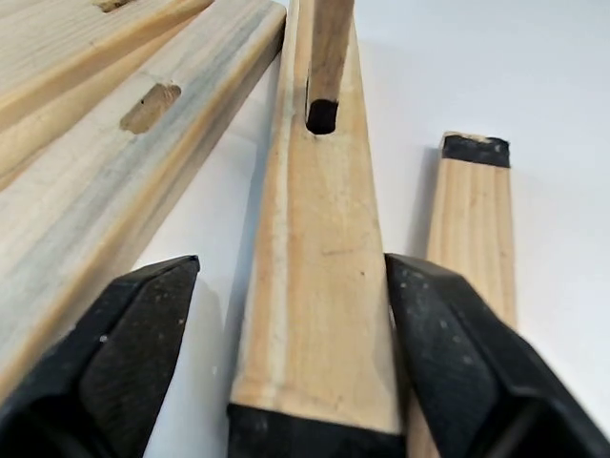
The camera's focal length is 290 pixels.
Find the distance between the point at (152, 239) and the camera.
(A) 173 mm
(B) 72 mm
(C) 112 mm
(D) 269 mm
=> (C) 112 mm
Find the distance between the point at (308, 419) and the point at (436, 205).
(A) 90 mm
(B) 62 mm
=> (A) 90 mm
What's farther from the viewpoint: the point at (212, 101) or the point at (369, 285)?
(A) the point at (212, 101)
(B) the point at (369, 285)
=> (A) the point at (212, 101)
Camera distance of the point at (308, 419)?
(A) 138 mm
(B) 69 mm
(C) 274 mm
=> (B) 69 mm
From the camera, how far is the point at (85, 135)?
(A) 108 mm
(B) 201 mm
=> (A) 108 mm
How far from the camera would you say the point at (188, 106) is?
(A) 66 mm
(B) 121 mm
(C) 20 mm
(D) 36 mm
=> (B) 121 mm
